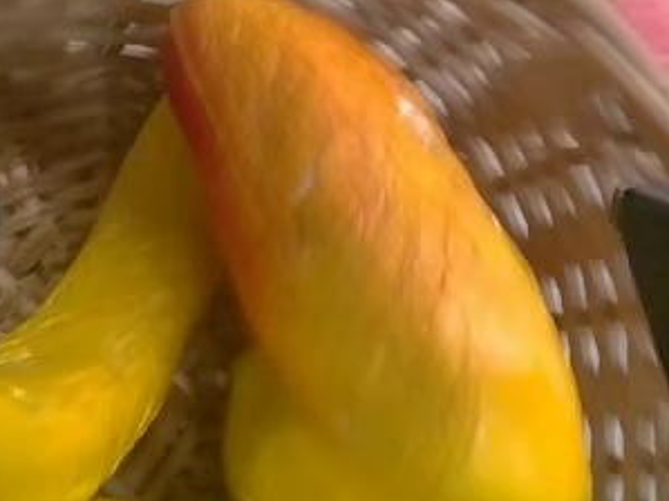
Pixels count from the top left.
- For this image, is the orange-yellow mango at 388,309 less than 10 inches away from the camera? Answer yes or no.
- Yes.
- Of the spot at 133,88 and the spot at 233,162, is the latter farther from the camera? Answer yes or no.
- No.
- What is the depth value of the spot at 296,481?
- 6.3 inches.
